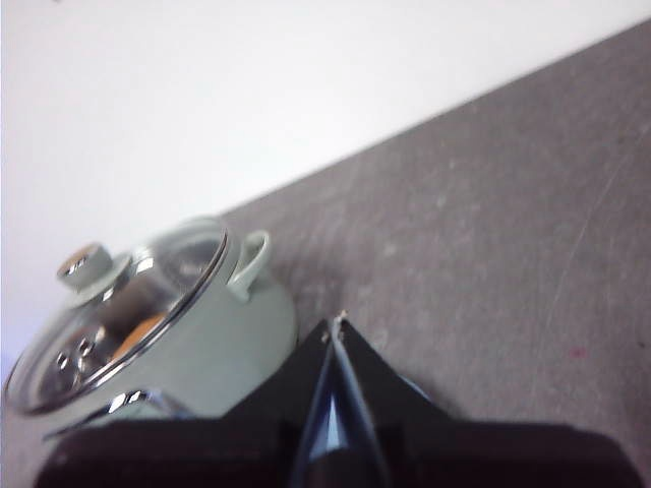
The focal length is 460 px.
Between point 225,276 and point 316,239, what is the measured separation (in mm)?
258

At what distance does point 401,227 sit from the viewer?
540 millimetres

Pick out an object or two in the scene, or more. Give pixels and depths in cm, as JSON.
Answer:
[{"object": "steamer", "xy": [174, 337], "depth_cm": 34.4}]

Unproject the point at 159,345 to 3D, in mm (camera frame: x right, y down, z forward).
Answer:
(-128, 76, 338)

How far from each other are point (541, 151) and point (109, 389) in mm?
474

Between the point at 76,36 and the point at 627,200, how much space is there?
2.682 ft

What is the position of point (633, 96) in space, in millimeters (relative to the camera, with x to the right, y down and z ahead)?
(322, -158, 495)

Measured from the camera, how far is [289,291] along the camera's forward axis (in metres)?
0.562

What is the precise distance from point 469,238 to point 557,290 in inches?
4.63

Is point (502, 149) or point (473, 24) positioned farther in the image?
point (473, 24)

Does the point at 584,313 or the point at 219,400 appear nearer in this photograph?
the point at 584,313

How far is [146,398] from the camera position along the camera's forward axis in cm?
33.6

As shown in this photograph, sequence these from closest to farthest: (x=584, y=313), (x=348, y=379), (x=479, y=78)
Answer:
(x=348, y=379) → (x=584, y=313) → (x=479, y=78)

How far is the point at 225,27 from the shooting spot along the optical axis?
71.4 centimetres

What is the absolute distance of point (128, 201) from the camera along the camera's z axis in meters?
0.944

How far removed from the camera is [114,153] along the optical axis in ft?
2.878

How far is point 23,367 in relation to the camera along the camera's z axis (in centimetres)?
43.3

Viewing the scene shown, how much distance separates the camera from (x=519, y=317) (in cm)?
35.3
